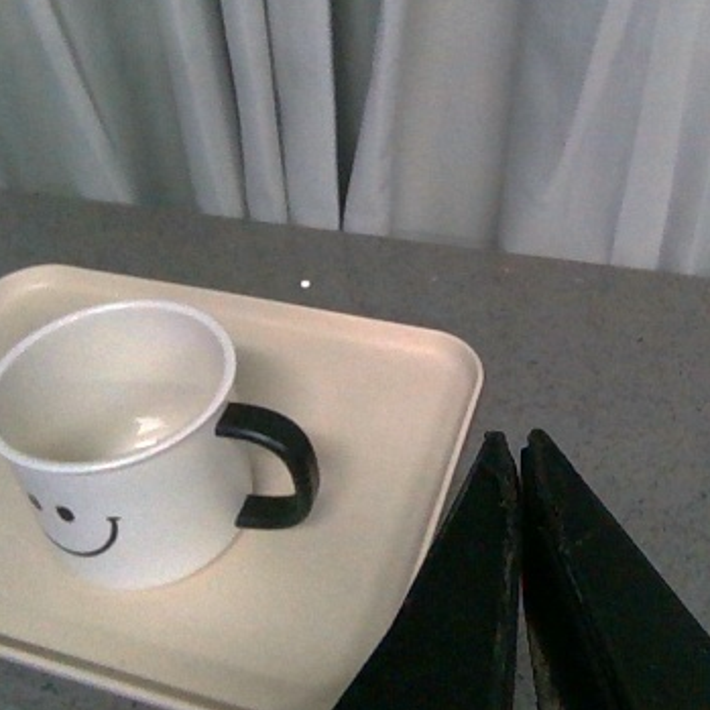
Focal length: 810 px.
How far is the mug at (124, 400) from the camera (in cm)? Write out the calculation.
Real size ≈ 11.6 cm
Edges: (72, 313), (217, 554)
Apparent size = √((217 - 72)² + (554 - 313)²) = 281 px
Distance from the camera = focal length · real size / apparent size = 810 · 11.6 / 281 = 33.4 cm
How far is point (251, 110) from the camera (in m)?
0.512
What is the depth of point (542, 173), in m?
0.483
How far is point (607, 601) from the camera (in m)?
0.070
